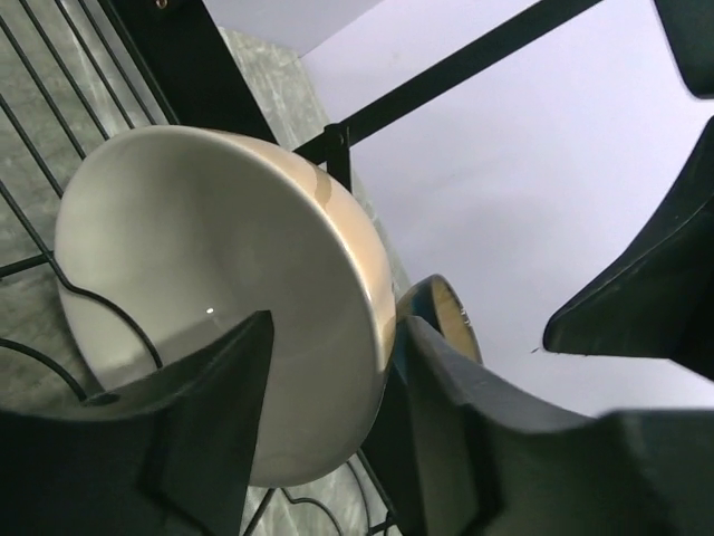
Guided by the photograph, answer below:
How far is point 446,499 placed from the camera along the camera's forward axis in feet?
0.249

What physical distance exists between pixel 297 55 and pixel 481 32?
0.706 feet

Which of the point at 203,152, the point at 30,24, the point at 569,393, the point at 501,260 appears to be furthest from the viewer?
the point at 569,393

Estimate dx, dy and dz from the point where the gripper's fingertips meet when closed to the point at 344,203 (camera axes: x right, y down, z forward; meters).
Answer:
(0.003, -0.038, -0.018)

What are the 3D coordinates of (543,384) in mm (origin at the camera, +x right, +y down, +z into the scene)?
(264, 159, 608)

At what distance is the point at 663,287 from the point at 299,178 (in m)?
0.140

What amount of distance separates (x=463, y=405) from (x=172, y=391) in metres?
0.052

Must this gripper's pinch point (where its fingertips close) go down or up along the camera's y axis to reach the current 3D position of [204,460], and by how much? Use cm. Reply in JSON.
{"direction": "down", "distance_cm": 1.8}

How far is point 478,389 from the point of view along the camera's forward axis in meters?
0.084

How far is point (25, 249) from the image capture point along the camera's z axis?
16.0 centimetres

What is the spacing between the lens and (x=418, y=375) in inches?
4.26

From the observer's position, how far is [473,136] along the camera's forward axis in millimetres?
528

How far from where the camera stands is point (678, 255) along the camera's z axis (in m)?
0.157

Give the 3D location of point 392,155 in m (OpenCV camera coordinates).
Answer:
(0.047, -0.147, 0.558)

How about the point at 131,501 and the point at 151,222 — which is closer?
the point at 131,501

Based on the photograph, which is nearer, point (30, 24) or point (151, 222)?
point (151, 222)

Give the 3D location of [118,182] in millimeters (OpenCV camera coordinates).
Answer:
(-73, -27, 134)

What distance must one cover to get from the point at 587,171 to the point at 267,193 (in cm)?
48.3

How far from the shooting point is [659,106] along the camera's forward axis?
0.471 m

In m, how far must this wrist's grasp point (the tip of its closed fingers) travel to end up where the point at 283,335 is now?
0.031

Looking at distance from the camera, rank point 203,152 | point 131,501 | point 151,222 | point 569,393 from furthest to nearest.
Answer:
point 569,393, point 151,222, point 203,152, point 131,501

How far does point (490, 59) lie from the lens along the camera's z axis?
0.586ft

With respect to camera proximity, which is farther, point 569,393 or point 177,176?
point 569,393

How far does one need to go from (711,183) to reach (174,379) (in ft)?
0.630

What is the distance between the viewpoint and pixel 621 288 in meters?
0.151

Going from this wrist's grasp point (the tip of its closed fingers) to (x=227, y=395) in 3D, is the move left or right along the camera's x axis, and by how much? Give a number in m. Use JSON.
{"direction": "left", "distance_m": 0.022}

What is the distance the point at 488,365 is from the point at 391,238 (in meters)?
0.229
